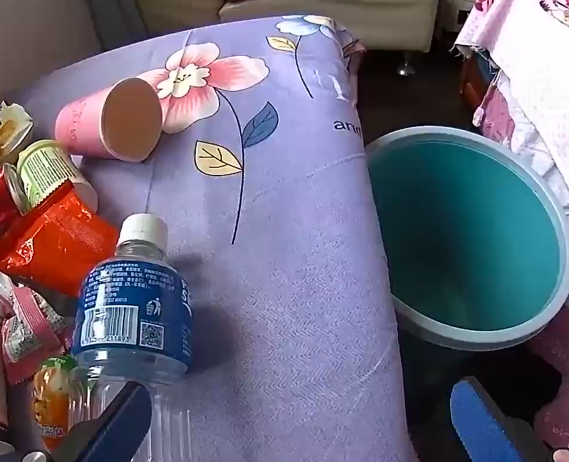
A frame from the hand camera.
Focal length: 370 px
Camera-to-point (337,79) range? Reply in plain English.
About 327mm.

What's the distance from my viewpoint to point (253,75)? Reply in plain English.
351mm.

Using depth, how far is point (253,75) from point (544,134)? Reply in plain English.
About 418mm apart.

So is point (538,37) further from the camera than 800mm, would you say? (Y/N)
N

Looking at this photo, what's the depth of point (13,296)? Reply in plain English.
That's 204mm.

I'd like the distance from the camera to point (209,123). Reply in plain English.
It's about 311mm away.

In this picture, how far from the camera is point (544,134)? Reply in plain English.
Point (544,134) sits about 427mm away.

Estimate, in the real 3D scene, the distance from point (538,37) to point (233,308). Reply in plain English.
approx 573mm

